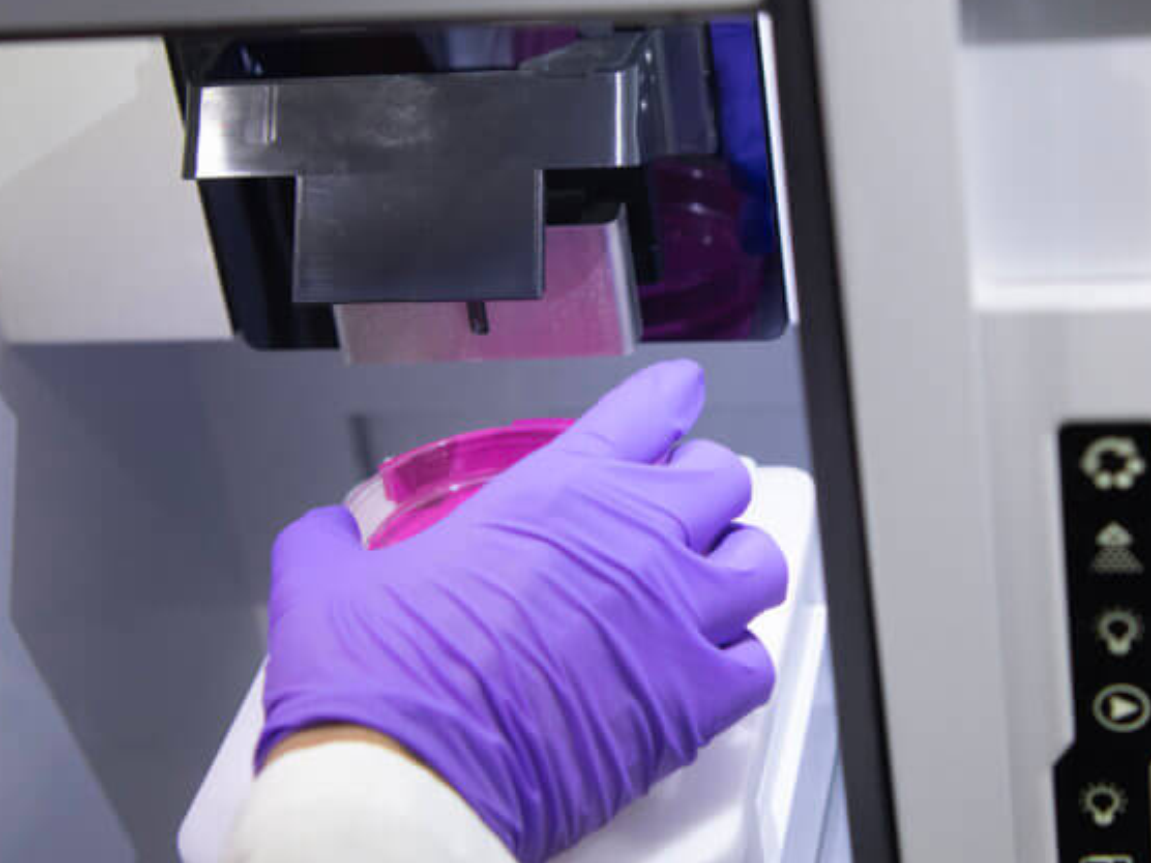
Question: Hey, how wide's the purple nitrile glove?
Answer: Roughly 9.3 centimeters

Question: From the camera, how far is the white sample holder?
Answer: Roughly 82.1 centimeters

